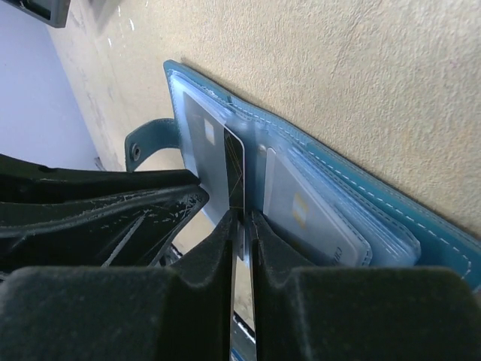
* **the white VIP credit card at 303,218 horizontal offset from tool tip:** 22 mm right
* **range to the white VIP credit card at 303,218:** 106 mm
